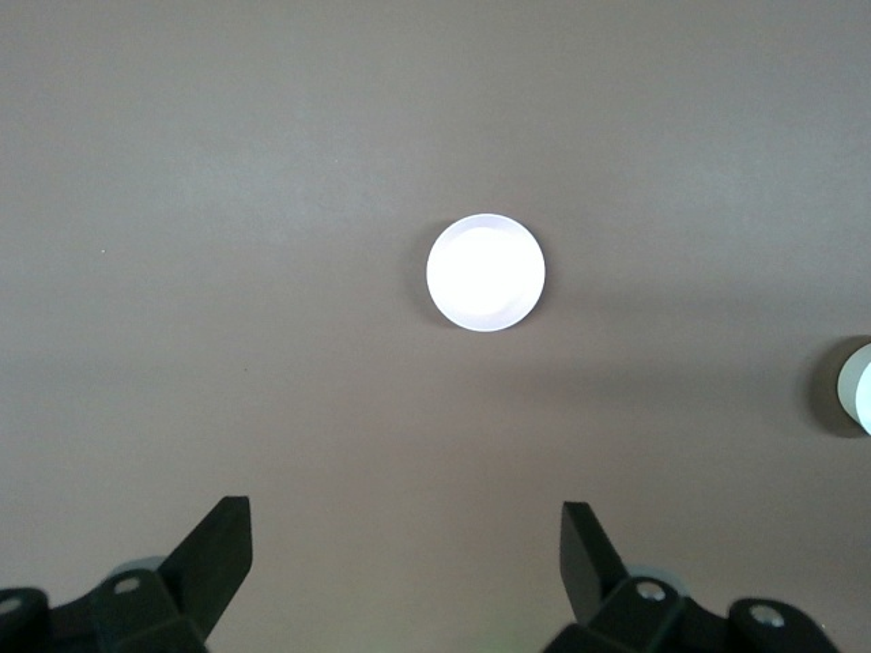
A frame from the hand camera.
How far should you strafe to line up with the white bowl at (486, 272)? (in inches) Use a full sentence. I need to move sideways to line up with the white bowl at (486, 272), and the move is 2.4 inches to the right.
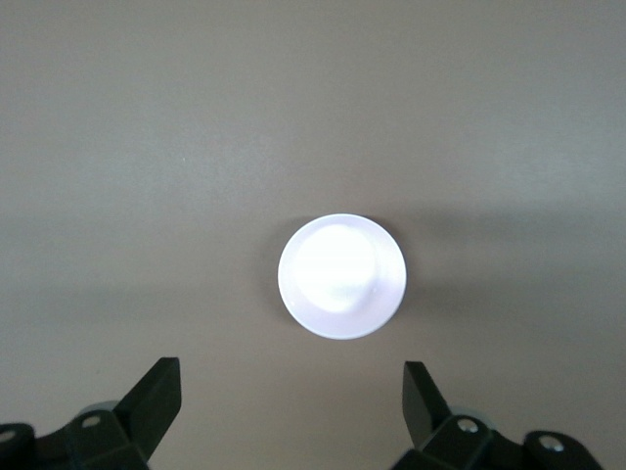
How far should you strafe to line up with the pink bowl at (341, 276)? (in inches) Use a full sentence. I need to move sideways to line up with the pink bowl at (341, 276), and the move is 1.4 inches to the right.
